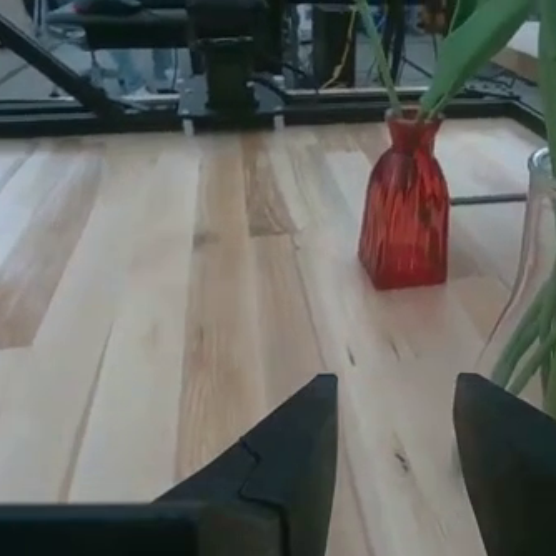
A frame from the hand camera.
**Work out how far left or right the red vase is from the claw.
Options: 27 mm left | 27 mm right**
27 mm right

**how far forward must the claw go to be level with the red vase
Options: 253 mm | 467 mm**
253 mm

